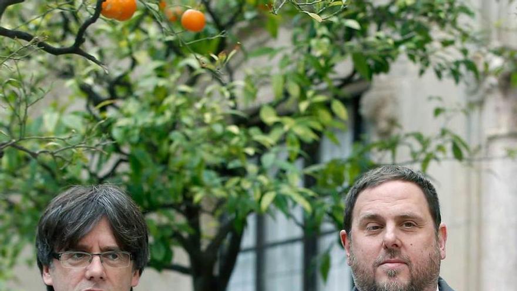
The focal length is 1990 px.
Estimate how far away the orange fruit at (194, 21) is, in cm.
923.8
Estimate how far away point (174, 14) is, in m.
11.962
